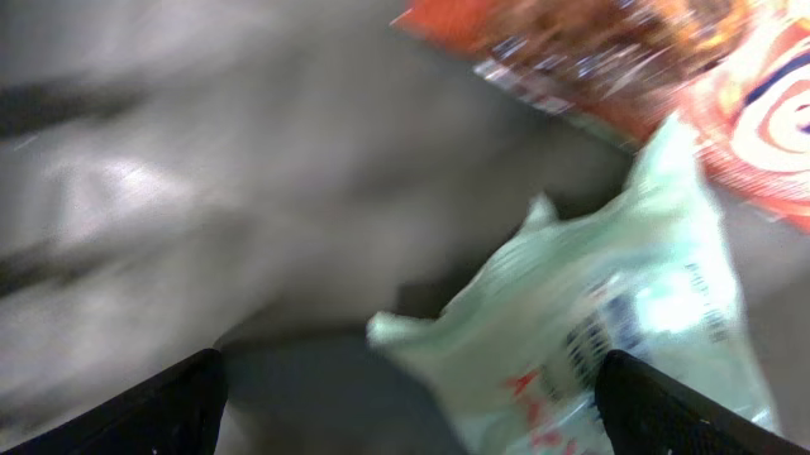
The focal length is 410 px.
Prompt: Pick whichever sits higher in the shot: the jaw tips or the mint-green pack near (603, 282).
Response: the mint-green pack near (603, 282)

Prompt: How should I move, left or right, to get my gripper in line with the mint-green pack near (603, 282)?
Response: right

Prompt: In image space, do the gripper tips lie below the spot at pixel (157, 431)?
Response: no

